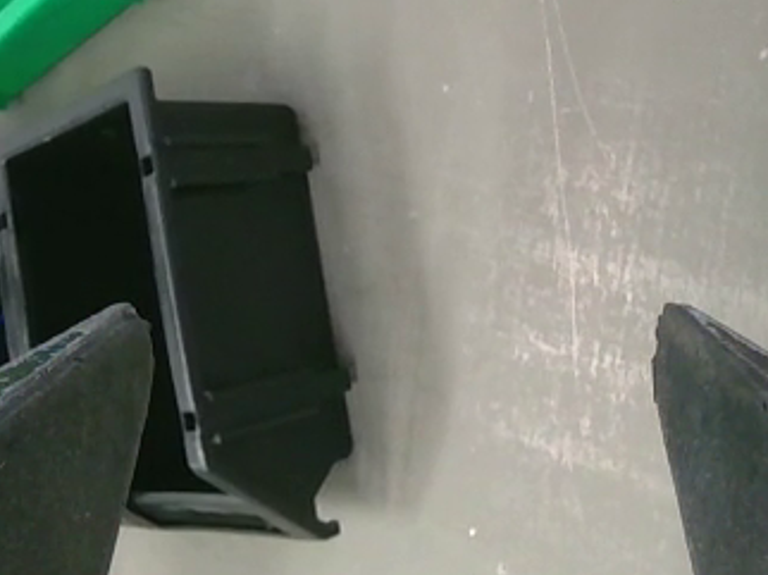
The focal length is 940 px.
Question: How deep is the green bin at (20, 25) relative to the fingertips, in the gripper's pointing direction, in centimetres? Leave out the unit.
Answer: 25.1

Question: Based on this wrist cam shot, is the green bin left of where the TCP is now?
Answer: yes

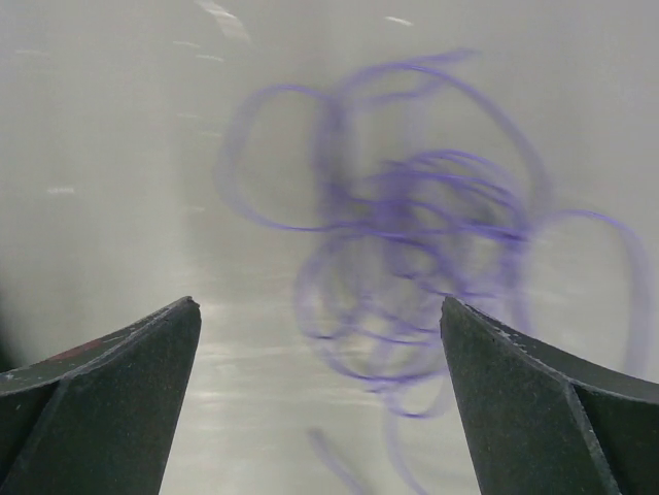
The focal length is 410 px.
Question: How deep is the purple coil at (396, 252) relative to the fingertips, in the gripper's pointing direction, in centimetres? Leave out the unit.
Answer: 8.9

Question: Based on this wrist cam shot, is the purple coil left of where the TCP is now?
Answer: no

